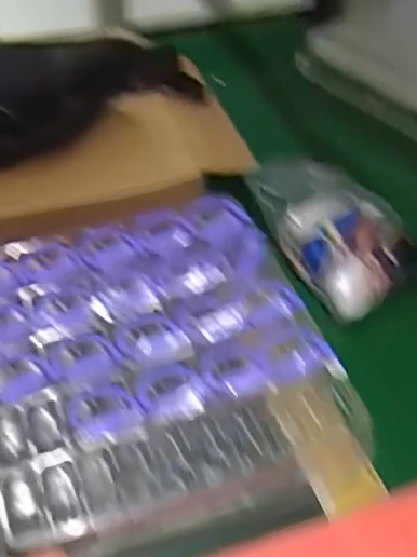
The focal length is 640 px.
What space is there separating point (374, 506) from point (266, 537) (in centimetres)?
7.7

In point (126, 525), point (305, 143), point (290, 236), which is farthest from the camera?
point (305, 143)

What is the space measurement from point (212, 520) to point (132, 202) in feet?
0.897

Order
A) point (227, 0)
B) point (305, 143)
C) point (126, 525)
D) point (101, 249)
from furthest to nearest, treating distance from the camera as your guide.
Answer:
point (227, 0) > point (305, 143) > point (101, 249) > point (126, 525)

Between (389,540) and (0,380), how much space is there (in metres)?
0.287

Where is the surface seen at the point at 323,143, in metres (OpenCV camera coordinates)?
(0.136, -0.160, 0.783)

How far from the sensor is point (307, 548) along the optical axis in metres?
0.414

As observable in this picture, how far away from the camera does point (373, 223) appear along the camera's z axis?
1.918 feet

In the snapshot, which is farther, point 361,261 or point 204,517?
point 361,261

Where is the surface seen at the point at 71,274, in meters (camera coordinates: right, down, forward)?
(-0.106, -0.003, 0.494)

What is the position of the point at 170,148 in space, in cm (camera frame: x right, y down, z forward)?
(-3.6, -11.9, 60.0)

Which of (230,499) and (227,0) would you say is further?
(227,0)

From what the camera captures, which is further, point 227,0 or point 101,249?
point 227,0

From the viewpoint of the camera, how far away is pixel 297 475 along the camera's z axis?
41.9 cm

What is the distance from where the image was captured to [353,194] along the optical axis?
0.634 m

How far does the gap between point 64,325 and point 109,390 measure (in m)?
0.068

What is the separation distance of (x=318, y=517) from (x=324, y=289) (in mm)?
198

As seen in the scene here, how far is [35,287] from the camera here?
1.597 ft

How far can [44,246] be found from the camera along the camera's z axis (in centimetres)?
51.8

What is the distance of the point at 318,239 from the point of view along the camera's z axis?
58.0cm

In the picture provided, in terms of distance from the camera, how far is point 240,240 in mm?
522

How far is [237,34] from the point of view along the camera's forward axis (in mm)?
836

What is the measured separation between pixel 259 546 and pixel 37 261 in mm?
276
